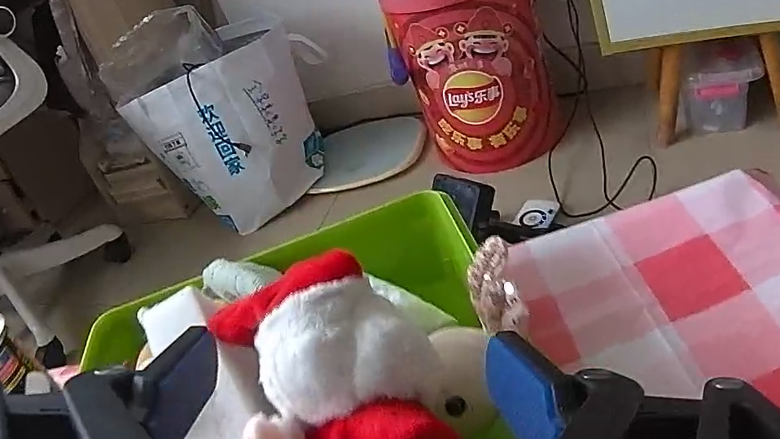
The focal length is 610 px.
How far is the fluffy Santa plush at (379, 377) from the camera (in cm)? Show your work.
Physical size ≈ 6.2 cm
Opposite edges: (276, 408), (440, 359)
Size in the image = √((440 − 276)² + (408 − 359)²) = 171 px
Distance = focal length × physical size / size in the image = 610 × 6.2 / 171 = 22.1 cm
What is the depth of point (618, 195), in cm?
83.7
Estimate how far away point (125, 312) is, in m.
0.371
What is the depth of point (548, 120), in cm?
99.0
